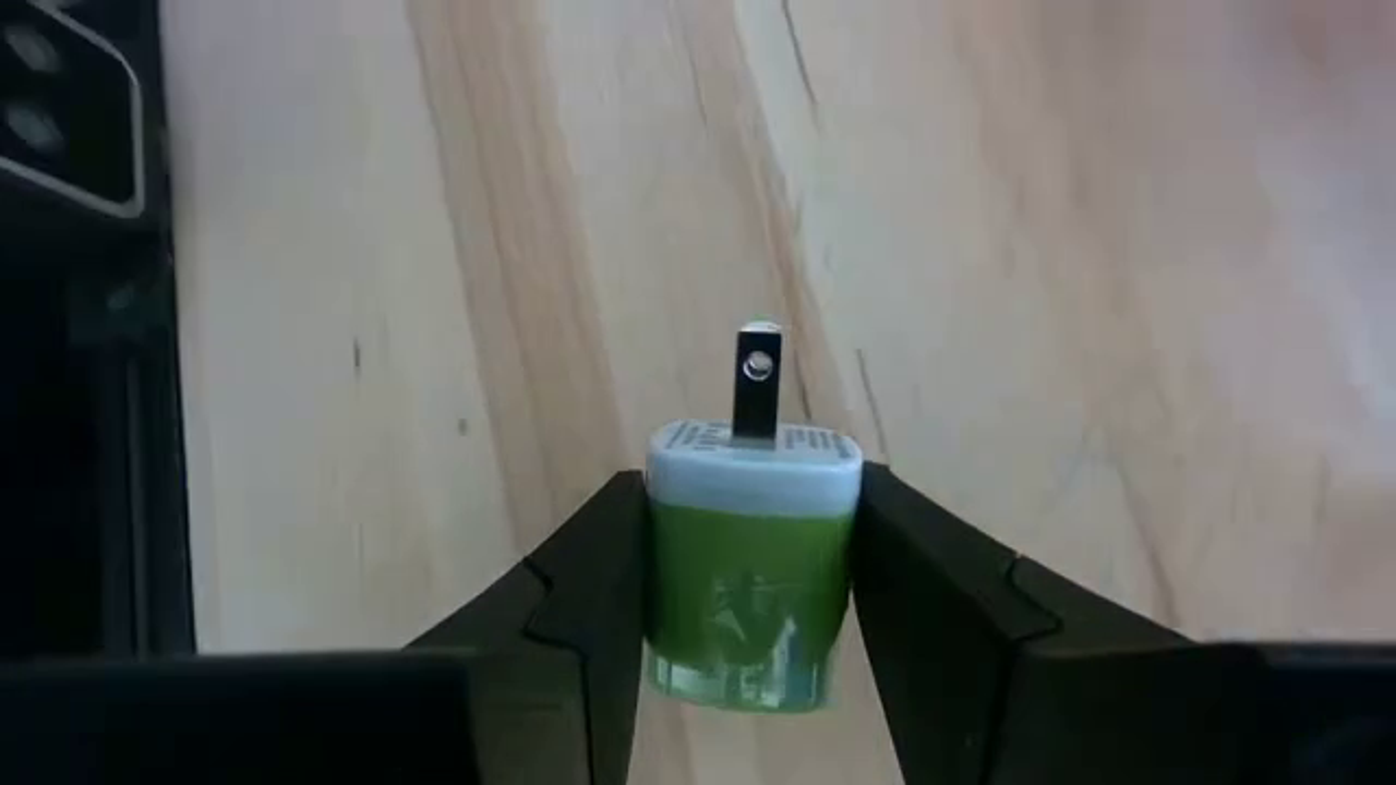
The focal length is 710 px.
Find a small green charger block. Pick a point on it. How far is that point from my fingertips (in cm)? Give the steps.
Where the fingertips would meet: pixel (763, 506), depth ≈ 10.9 cm
Small green charger block: pixel (753, 500), depth ≈ 9.2 cm
Ahead = object depth - fingertip depth = 9.2 - 10.9 = -1.7 cm
Right of the fingertips ≈ -0.3 cm
Down from the fingertips ≈ -0.4 cm
Distance = √(ahead² + right² + down²) = √((-1.7)² + (-0.3)² + (-0.4)²) = 1.8 cm
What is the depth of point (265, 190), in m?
0.168
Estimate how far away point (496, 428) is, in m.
0.148
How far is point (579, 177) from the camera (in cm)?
15.8
